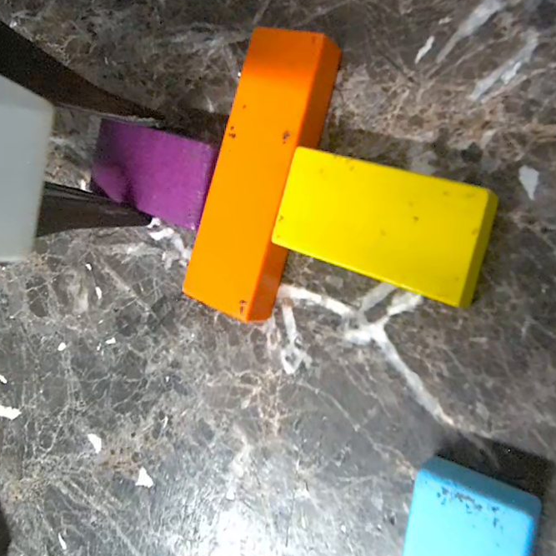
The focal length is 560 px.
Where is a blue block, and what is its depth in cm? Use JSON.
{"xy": [476, 518], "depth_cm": 13.6}
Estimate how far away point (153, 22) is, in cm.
23.9
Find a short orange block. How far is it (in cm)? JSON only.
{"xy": [293, 60], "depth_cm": 18.2}
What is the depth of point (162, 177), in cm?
20.5
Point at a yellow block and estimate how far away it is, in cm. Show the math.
Pixel: (393, 223)
Opposite edges: (283, 196), (483, 251)
Apparent size = √((483 − 283)² + (251 − 196)²) = 207 px
Real size ≈ 6.1 cm
Distance = focal length × real size ÷ apparent size = 560 × 6.1 ÷ 207 = 16.5 cm
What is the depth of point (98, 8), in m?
0.26
